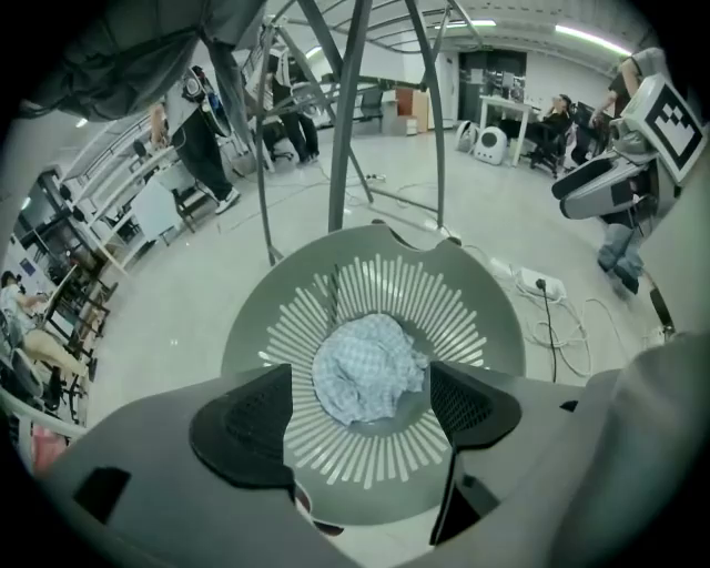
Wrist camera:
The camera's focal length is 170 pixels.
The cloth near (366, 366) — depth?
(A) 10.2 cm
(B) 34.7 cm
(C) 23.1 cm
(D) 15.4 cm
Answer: (B)
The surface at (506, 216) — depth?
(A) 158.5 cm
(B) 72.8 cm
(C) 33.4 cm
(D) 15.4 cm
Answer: (B)
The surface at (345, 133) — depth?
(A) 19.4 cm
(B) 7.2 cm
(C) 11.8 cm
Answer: (A)
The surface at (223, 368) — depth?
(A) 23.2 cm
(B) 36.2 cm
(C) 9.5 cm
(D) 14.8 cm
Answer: (D)
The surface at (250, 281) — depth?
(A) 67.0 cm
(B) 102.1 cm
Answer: (A)
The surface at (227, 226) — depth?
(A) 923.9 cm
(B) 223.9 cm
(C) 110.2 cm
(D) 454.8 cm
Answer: (C)
